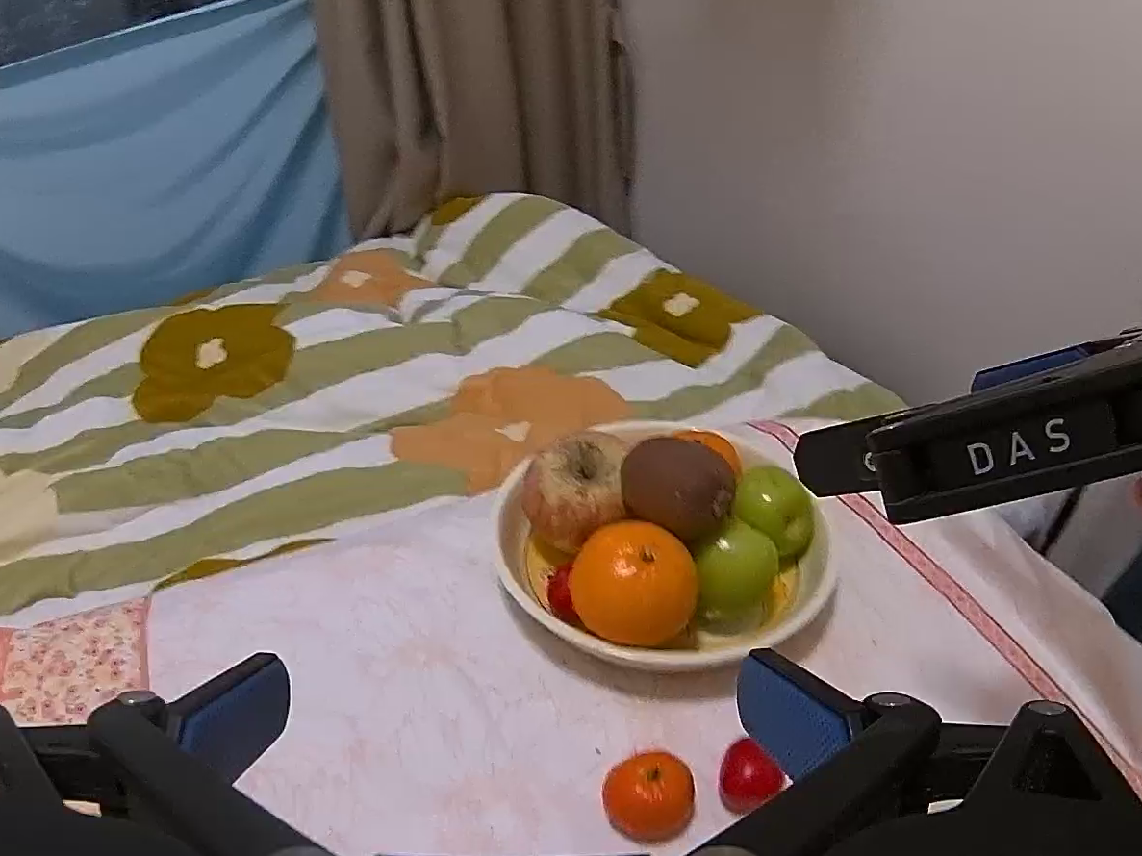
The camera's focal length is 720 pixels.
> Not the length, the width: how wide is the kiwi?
6.1 centimeters
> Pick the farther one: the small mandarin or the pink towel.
the pink towel
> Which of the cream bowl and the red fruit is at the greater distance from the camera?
the cream bowl
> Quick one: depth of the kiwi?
33.7 centimeters
